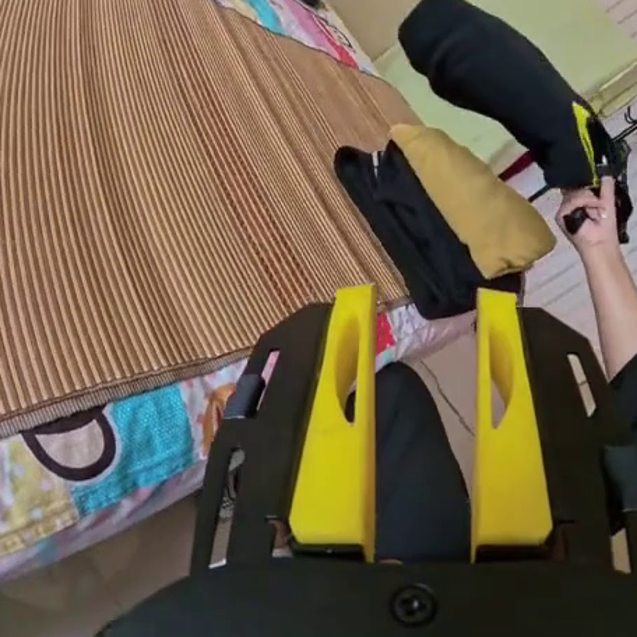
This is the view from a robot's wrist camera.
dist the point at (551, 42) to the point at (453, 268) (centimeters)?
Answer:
199.7
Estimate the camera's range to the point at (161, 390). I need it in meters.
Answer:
0.298
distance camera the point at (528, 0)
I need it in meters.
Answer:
1.569
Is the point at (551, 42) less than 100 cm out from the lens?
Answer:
no
